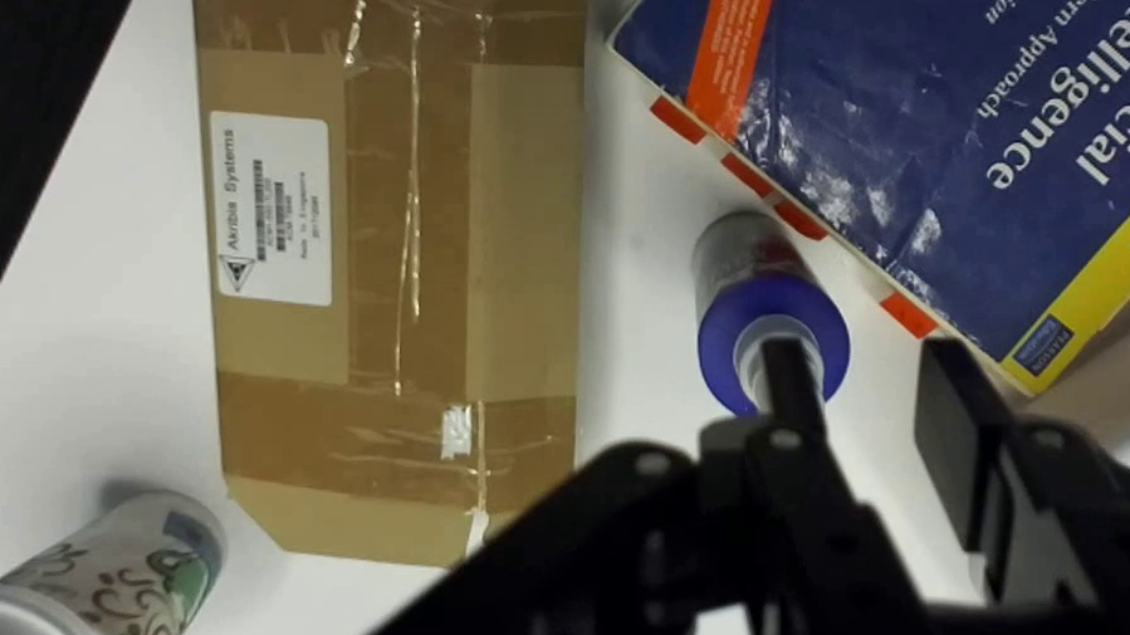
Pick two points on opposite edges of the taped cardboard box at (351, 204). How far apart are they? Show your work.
Physical size ≈ 15.1 cm
Edge pixels: (205, 204), (581, 204)
Apparent size = 581 - 205 = 376 px
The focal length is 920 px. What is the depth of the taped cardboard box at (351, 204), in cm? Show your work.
Depth = focal length × physical size / apparent size = 920 × 15.1 / 376 = 36.9 cm
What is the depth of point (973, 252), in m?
0.402
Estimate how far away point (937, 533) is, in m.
0.466
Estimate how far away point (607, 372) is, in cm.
43.9
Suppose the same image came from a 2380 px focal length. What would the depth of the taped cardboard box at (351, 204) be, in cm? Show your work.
Depth = focal length × physical size / apparent size = 2380 × 15.1 / 376 = 95.6 cm
